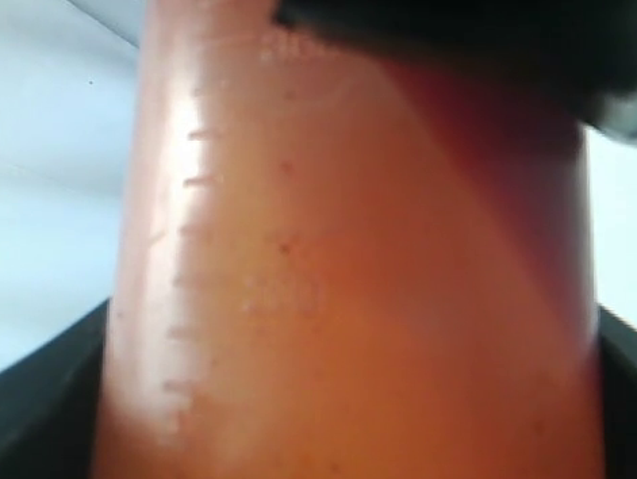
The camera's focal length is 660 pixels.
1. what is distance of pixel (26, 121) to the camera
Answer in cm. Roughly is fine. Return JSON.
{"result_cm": 92}
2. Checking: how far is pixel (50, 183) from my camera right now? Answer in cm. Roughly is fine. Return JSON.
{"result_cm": 93}
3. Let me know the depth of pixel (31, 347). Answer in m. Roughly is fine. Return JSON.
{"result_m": 0.92}
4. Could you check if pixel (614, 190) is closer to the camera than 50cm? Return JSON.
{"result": true}
